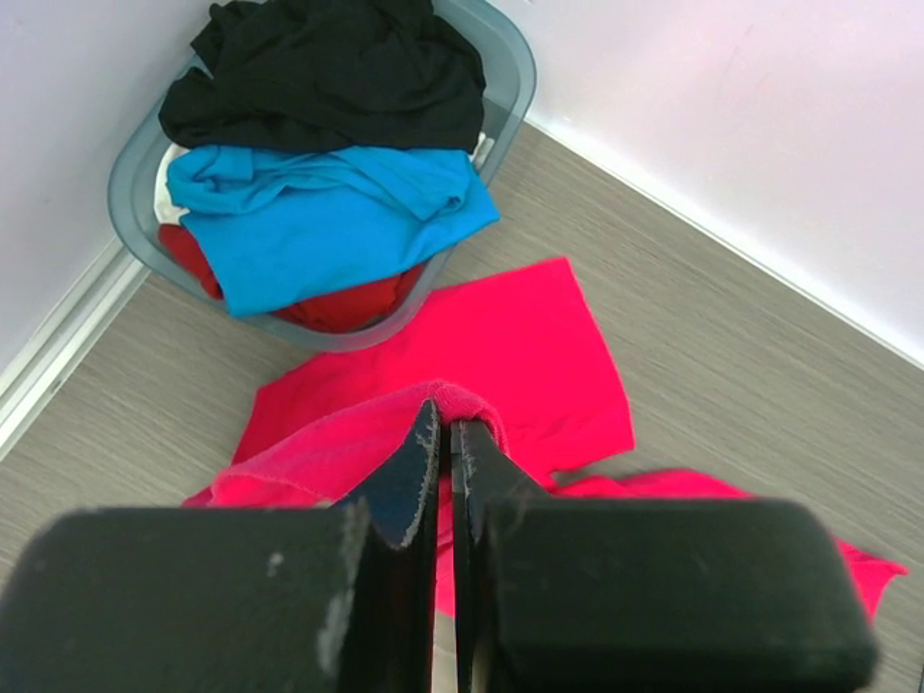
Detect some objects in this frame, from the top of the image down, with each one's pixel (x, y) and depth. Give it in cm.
- gray plastic laundry basket: [508, 62]; 52.2 cm
- black cloth: [286, 75]; 42.5 cm
- white cloth: [165, 211]; 42.1 cm
- blue cloth: [275, 230]; 40.8 cm
- dark red cloth: [350, 309]; 43.0 cm

